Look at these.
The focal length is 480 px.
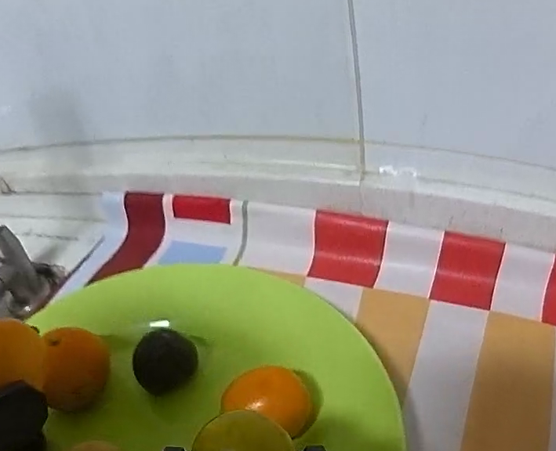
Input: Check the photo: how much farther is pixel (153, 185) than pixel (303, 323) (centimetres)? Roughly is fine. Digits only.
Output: 10
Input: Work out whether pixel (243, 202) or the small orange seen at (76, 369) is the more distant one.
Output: pixel (243, 202)
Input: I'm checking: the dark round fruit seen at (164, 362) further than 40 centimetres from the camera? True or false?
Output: False.
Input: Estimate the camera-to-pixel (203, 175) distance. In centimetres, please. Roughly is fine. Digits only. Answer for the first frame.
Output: 30
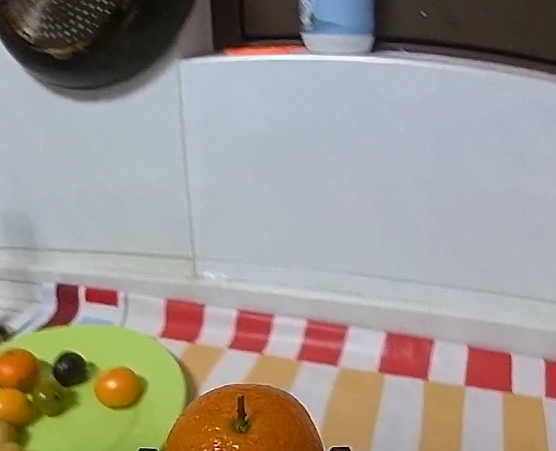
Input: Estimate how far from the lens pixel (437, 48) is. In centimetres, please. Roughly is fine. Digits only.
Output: 40
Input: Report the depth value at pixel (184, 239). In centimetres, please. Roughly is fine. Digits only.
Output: 45
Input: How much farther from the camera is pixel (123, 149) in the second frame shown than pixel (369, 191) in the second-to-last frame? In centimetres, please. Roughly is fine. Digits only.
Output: 17
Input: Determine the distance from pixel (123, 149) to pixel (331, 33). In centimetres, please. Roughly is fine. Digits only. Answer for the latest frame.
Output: 21
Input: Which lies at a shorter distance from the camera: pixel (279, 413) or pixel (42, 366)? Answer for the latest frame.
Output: pixel (279, 413)
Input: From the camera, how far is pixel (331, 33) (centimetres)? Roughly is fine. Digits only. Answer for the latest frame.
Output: 37
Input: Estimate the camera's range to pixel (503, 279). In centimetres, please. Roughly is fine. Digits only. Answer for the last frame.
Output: 39
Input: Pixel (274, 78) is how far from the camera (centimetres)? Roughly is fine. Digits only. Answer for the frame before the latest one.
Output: 26
